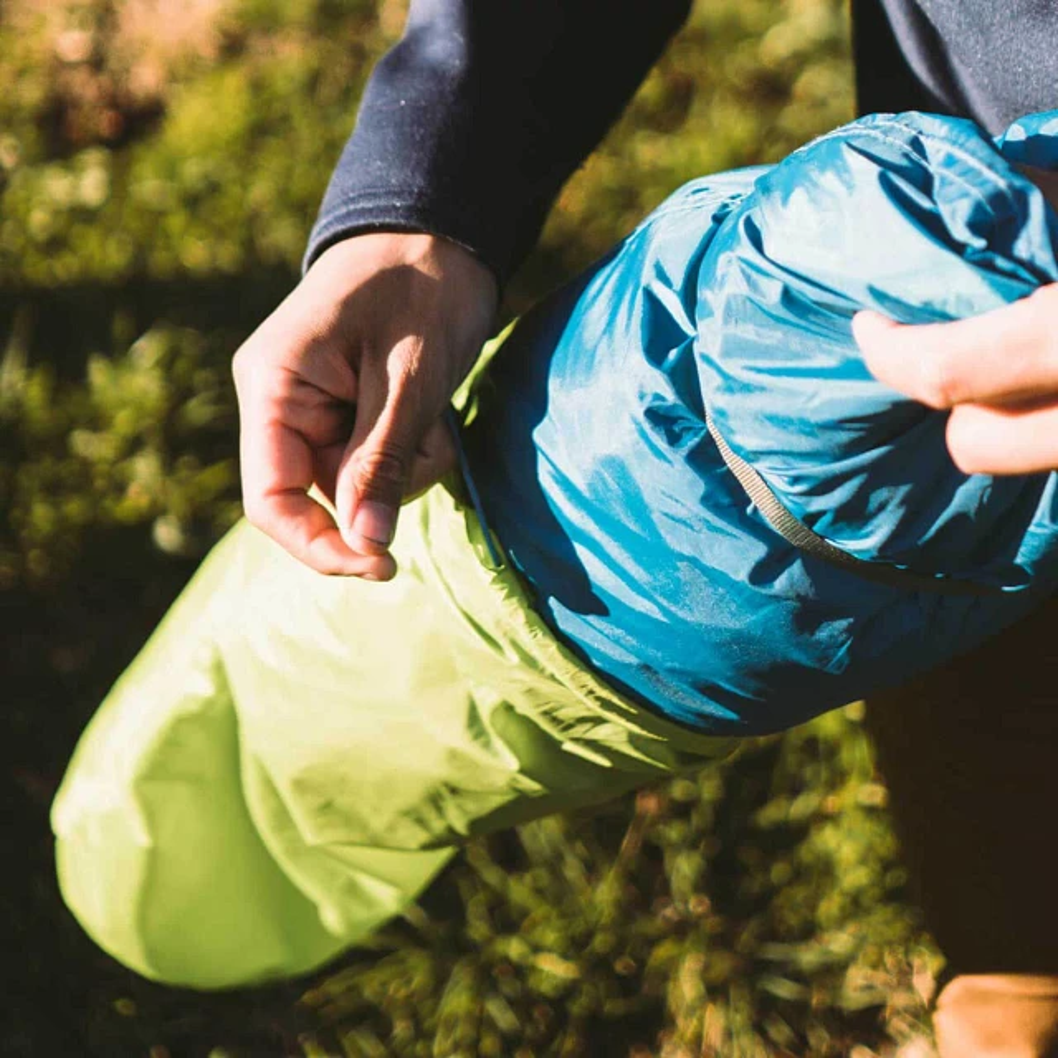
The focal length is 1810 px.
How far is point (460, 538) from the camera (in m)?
0.568
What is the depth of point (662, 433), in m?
0.500
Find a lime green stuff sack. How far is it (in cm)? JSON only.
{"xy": [331, 754], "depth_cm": 62.5}
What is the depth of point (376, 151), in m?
0.589
